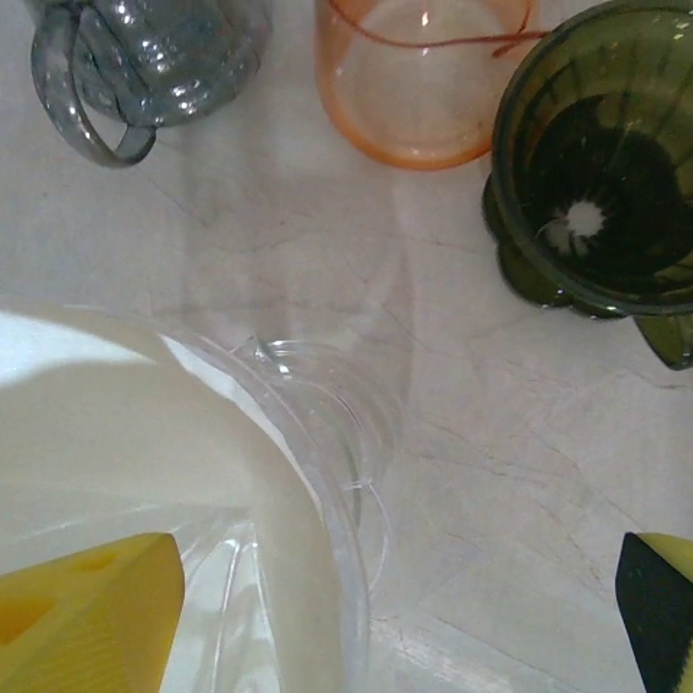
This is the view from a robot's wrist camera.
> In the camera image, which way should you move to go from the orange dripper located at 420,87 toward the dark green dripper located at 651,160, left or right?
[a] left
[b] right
b
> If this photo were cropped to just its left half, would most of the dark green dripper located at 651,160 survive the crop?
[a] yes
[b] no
b
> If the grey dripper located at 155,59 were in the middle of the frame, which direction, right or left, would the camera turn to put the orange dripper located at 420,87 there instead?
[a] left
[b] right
b
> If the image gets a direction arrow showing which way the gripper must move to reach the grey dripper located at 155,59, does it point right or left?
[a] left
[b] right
a
